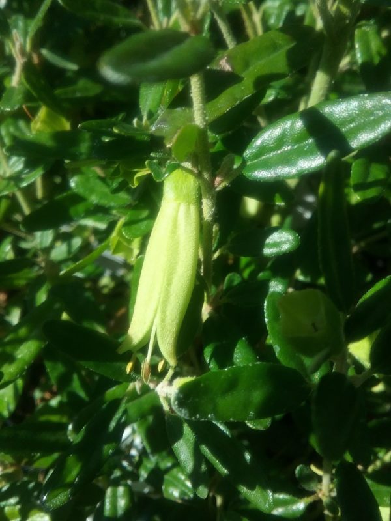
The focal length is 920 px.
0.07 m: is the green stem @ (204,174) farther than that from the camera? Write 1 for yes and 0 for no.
1
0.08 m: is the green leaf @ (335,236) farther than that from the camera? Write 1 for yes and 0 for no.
1
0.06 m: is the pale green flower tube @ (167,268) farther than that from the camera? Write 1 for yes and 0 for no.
1
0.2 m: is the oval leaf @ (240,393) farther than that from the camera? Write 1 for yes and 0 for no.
0
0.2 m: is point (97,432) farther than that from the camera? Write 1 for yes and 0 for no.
0
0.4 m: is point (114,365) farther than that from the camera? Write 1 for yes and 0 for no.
0
